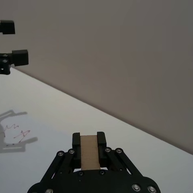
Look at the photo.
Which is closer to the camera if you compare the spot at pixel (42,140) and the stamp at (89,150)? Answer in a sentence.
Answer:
It's the stamp at (89,150).
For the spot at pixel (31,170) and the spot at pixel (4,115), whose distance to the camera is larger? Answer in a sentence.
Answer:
The spot at pixel (4,115) is more distant.
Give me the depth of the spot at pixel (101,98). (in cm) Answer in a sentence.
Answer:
That's 45 cm.
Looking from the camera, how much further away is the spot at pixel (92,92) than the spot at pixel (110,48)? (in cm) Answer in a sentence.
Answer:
The spot at pixel (92,92) is farther by 7 cm.
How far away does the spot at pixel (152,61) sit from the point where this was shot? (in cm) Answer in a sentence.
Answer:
The spot at pixel (152,61) sits about 36 cm away.
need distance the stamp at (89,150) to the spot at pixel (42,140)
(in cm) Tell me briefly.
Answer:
approx 20 cm
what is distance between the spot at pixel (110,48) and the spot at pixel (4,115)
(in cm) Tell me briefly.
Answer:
Roughly 29 cm in a straight line.
